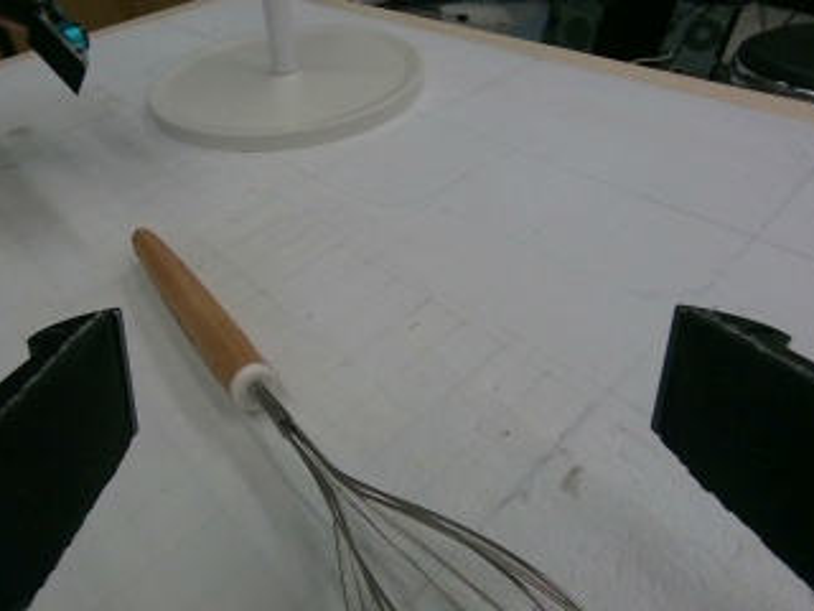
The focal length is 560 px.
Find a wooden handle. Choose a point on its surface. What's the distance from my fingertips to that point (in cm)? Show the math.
Where the fingertips would meet: pixel (376, 337), depth: about 11.2 cm
Wooden handle: pixel (222, 344), depth: about 20.0 cm
Forward = object depth - fingertip depth = 20.0 - 11.2 = 8.8 cm
Right of the fingertips: about -4.9 cm
Down from the fingertips: about 0.8 cm
Distance = sqrt(forward^2 + right^2 + down^2) = sqrt(8.8^2 + (-4.9)^2 + 0.8^2) = 10.1 cm
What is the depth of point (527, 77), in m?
0.397
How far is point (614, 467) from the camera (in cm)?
17.6
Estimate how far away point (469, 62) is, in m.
0.428
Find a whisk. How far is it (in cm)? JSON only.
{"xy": [426, 563], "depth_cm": 16.0}
